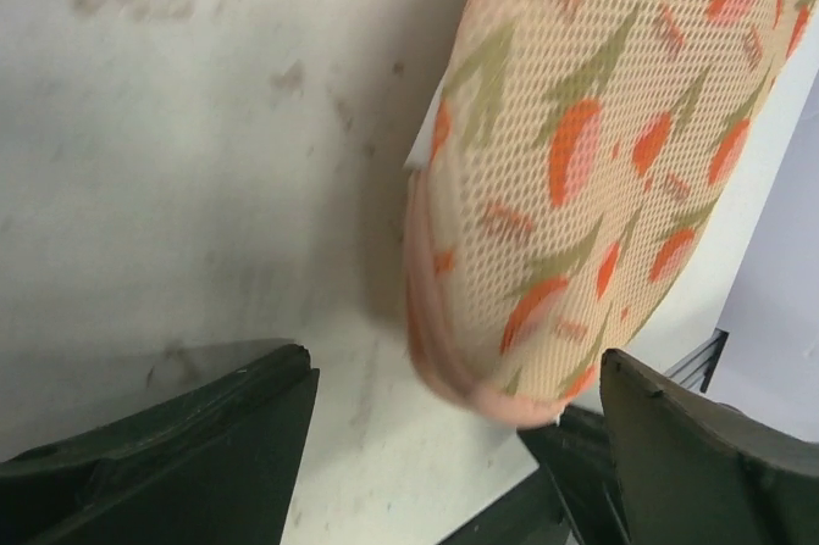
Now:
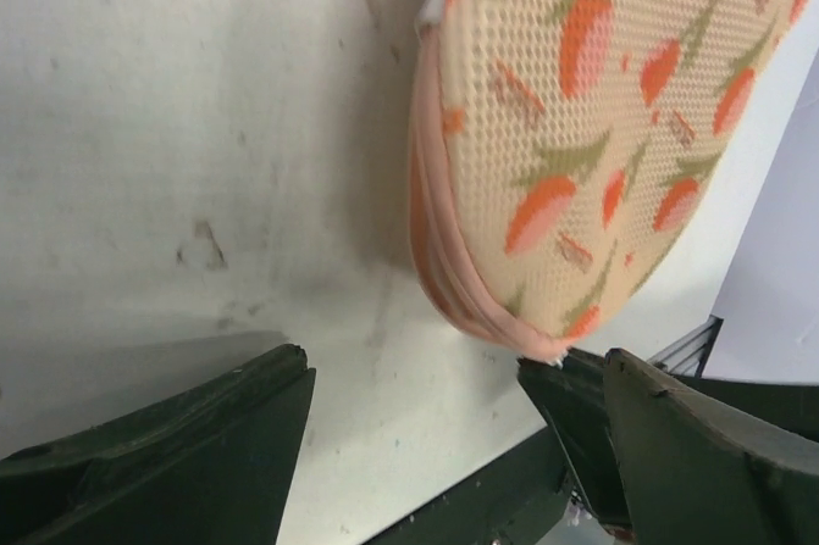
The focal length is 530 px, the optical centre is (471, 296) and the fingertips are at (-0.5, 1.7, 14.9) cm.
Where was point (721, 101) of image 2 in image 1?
[716, 154]
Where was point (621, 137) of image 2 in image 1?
[614, 213]
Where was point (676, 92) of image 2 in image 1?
[669, 156]
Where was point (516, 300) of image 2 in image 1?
[512, 383]
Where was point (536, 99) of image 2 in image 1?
[525, 219]
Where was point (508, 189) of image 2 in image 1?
[501, 302]
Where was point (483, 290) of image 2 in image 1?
[480, 387]
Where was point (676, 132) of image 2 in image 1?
[670, 191]
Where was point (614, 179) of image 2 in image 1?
[608, 254]
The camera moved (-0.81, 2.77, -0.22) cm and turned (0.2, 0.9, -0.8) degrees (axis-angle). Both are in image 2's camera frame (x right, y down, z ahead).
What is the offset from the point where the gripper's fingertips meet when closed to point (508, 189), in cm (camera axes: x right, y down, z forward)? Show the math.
Same point in image 1: (501, 302)
Lens distortion: small
Corrected for the turn = (501, 302) rotated by (-0.2, -0.9, 0.8) degrees = (493, 304)
Shift in y = 304 - 189 = 115 px
Pixels from centre = 304 - 296 = 8 px
Depth = (focal length * move down - pixels from centre * move ahead) / shift = (530 * 2.77 - 8 * (-0.22)) / 115 = (1468.1 - (-1.76)) / 115 = 1469.86 / 115 = 12.8 cm
Right of the camera = (x - centre x) * depth / focal length = (508 - 471) * 12.8 / 530 = 0.9 cm
Down from the camera = (y - centre y) * depth / focal length = (189 - 296) * 12.8 / 530 = -2.6 cm
From the fingertips = (right, down, depth) - fingertips = (0.9, -2.6, 12.8) - (-0.5, 1.7, 14.9) = (1.4, -4.3, -2.1) cm
If I closed now, would that point be between the fingertips? no
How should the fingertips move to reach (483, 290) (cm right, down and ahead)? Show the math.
Same point in image 1: (480, 387)
Lens distortion: small
Corrected for the turn = (480, 387) rotated by (-0.2, -0.9, 0.8) degrees = (470, 389)
Shift in y = 389 - 290 = 99 px
Pixels from centre = 389 - 296 = 93 px
Depth = (focal length * move down - pixels from centre * move ahead) / shift = (530 * 2.77 - 93 * (-0.22)) / 99 = (1468.1 - (-20.46)) / 99 = 1488.56 / 99 = 15.0 cm
Right of the camera = (x - centre x) * depth / focal length = (483 - 471) * 15.0 / 530 = 0.3 cm
Down from the camera = (y - centre y) * depth / focal length = (290 - 296) * 15.0 / 530 = -0.2 cm
From the fingertips = (right, down, depth) - fingertips = (0.3, -0.2, 15.0) - (-0.5, 1.7, 14.9) = (0.8, -1.9, 0.1) cm
If I closed now, would that point be between the fingertips? no
